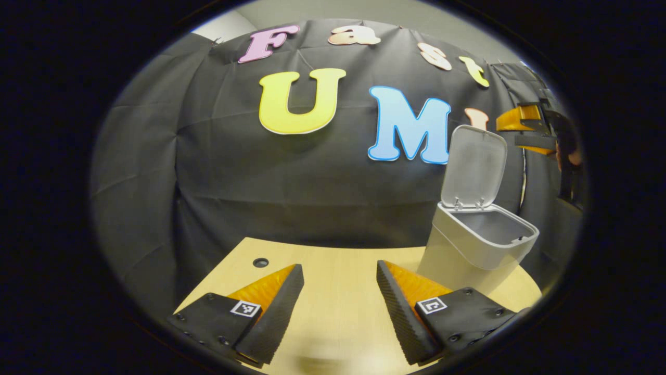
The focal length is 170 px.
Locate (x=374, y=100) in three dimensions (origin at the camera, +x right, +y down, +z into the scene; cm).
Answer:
(15.8, -39.8, 53.5)

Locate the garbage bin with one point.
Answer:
[476, 245]

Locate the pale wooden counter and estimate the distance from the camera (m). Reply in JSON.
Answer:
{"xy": [333, 307], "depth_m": 0.311}

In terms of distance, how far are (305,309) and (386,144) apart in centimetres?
62.6

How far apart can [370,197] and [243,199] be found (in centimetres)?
49.6

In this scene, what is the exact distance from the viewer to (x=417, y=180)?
1.915 feet

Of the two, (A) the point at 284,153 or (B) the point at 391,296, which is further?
(A) the point at 284,153

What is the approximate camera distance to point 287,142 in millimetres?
566

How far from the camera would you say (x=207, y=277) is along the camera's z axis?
33.0 centimetres

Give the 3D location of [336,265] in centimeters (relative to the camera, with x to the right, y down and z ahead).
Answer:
(1.3, 26.8, 48.5)

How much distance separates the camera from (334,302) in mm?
330

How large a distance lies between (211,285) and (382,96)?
920 millimetres

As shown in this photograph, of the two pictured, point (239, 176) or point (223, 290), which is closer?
point (223, 290)

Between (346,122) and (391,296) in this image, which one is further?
(346,122)

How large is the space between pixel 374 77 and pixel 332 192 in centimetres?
56.9

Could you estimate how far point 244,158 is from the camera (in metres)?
0.572

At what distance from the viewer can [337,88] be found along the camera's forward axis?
20.44 inches

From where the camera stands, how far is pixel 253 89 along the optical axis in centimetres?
51.8

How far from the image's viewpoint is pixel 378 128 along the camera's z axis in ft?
1.781
